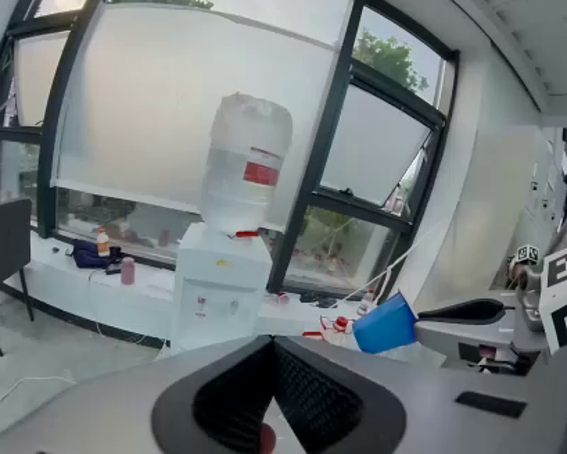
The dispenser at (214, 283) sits 65cm from the camera.
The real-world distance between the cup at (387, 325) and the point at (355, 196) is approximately 134cm.
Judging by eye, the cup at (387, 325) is 21cm from the camera.
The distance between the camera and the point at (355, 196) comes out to 145cm.
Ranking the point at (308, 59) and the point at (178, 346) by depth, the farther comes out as the point at (308, 59).
